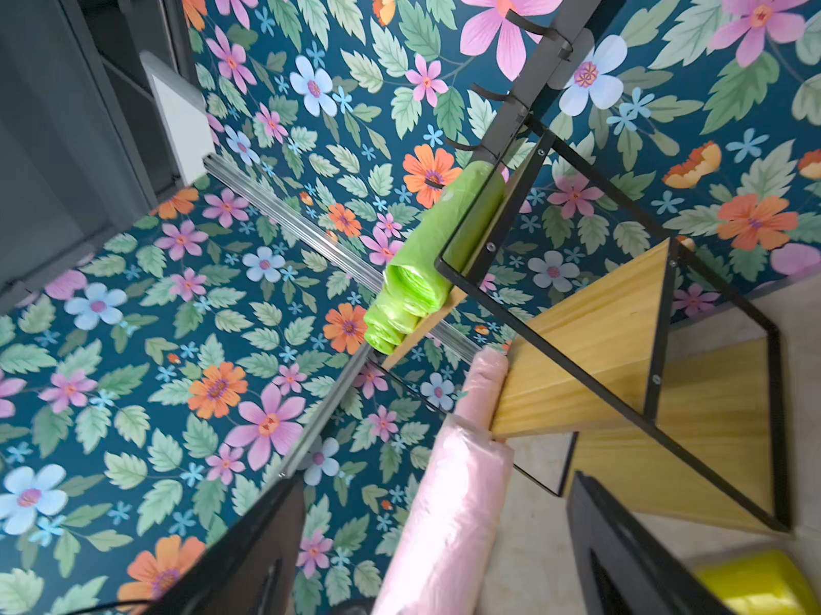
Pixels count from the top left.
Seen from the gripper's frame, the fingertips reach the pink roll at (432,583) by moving 0.2 cm right, 15.0 cm down and 5.2 cm forward.
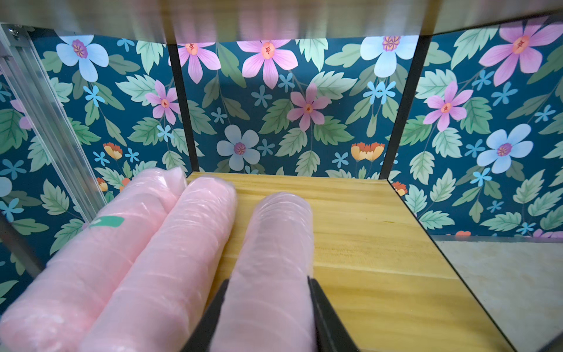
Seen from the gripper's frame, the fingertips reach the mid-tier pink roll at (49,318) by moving 10.2 cm left, 0.7 cm down and 0.9 cm back.
